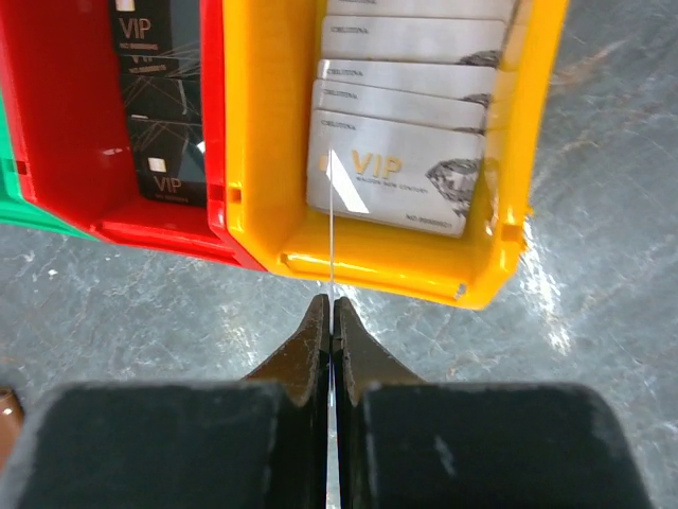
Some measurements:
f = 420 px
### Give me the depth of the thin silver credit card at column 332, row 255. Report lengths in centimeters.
21.3 cm

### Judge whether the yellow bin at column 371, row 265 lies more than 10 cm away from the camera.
yes

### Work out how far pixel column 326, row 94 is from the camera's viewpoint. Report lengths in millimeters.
212 mm

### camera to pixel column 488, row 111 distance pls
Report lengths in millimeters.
196 mm

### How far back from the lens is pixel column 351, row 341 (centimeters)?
10.0 cm

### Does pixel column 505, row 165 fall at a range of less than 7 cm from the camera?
no

